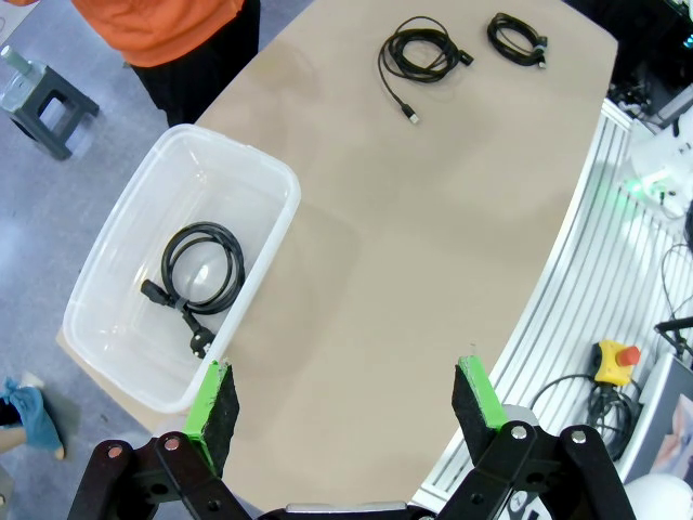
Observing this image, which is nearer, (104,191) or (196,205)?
(196,205)

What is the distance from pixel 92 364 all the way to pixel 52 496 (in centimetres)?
165.0

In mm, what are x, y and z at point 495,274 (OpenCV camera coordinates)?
(223, 10, 554)

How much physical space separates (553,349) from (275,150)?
0.62 m

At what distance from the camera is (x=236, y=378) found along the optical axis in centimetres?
51.9

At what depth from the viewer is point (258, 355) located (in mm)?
525

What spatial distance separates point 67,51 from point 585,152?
8.615 ft

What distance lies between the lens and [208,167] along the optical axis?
54.0 centimetres

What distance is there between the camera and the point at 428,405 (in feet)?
1.69

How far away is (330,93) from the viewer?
60.9cm

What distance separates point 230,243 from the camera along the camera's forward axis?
1.680ft

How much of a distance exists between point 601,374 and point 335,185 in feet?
1.97

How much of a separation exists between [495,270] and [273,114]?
425mm

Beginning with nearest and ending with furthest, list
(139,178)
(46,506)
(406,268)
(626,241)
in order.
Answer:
(139,178) < (406,268) < (626,241) < (46,506)

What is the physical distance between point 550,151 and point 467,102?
0.554 feet

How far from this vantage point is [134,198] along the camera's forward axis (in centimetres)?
46.2

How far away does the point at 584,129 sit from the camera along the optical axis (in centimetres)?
61.3

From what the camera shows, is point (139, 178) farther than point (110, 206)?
No

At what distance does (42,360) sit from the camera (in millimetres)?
1364

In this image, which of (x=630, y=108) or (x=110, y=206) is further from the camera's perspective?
(x=630, y=108)

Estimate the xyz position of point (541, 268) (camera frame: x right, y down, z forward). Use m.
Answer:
(0.305, 0.001, 0.558)

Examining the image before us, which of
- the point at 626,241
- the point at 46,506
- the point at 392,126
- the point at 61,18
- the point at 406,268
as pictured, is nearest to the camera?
the point at 406,268

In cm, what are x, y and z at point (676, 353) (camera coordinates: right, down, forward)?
(78.3, 20.3, 67.4)
